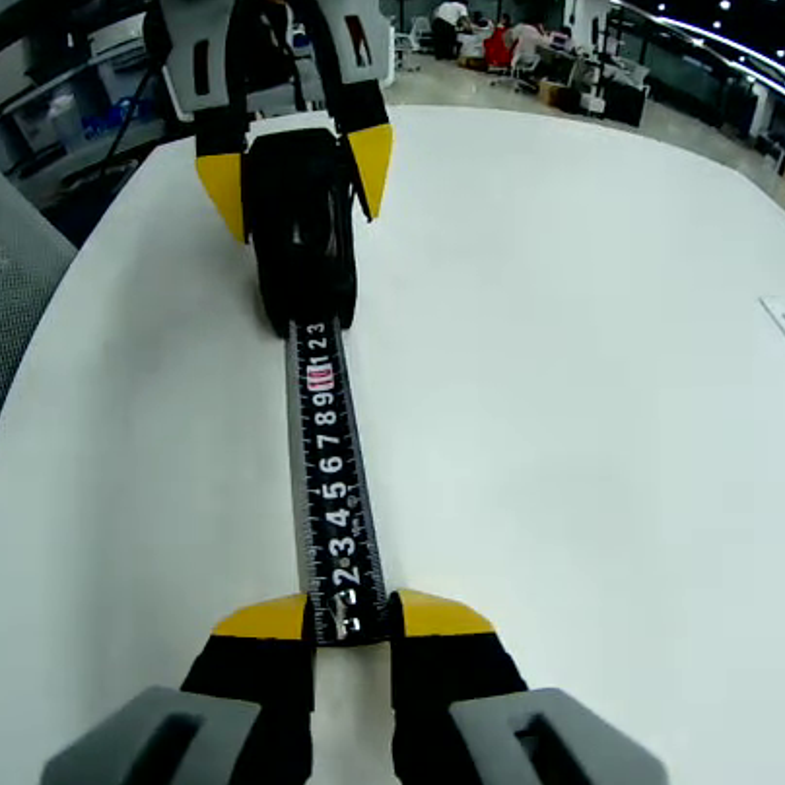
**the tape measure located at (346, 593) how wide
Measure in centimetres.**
Close to 2.4 centimetres.

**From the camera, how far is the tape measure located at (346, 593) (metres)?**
The camera is 0.113 metres from the tape measure located at (346, 593).

